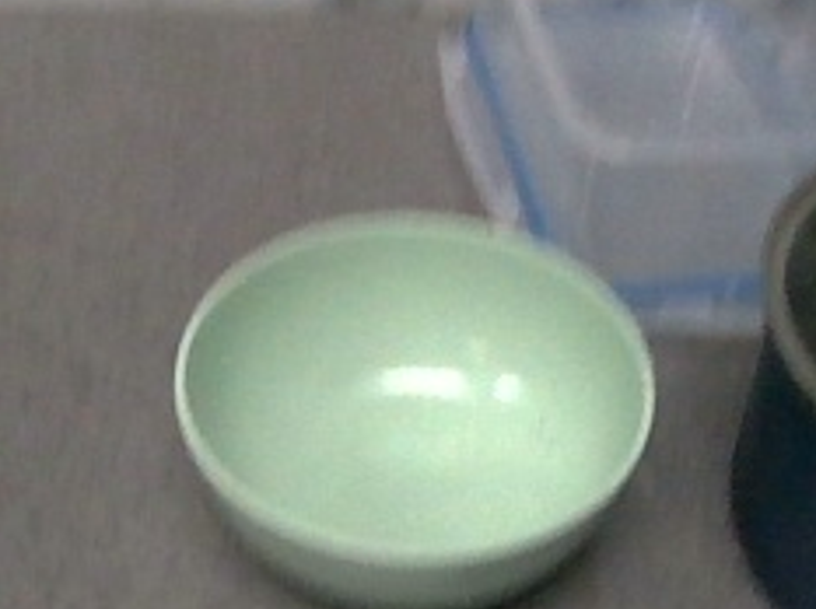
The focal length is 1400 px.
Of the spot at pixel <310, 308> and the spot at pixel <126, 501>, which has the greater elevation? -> the spot at pixel <310, 308>
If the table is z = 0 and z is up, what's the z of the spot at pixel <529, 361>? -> approx. 0.031 meters
